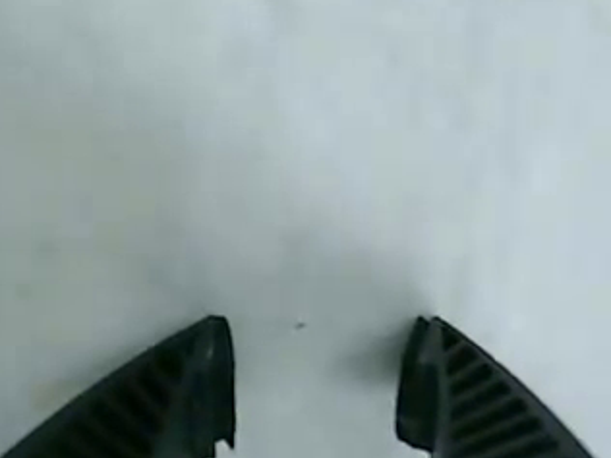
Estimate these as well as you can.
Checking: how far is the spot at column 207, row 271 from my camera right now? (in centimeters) Approximately 12 centimeters.
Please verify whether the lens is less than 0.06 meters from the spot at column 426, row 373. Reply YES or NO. NO
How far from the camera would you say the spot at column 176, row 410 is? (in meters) I'd say 0.10 meters.
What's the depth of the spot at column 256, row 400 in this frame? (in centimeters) 13 centimeters, roughly.
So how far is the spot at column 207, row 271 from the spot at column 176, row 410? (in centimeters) It comes to 2 centimeters.
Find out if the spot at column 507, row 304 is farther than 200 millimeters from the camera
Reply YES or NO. NO
